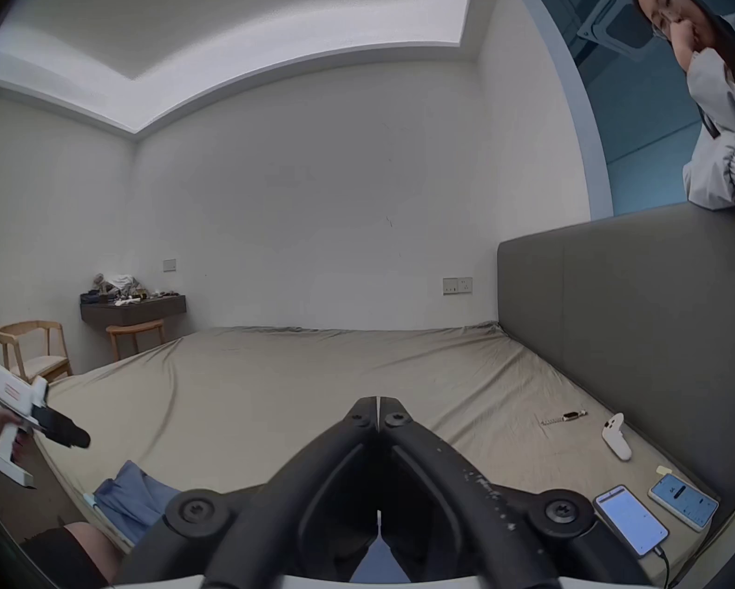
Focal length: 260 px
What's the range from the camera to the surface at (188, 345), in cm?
131.3 centimeters.

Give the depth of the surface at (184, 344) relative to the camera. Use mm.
1320 millimeters.

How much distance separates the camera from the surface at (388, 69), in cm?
139.2 centimeters.

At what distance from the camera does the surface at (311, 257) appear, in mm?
1606 millimeters.

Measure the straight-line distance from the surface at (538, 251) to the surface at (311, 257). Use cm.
125.2 centimeters.

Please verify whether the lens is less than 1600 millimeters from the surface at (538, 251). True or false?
True.

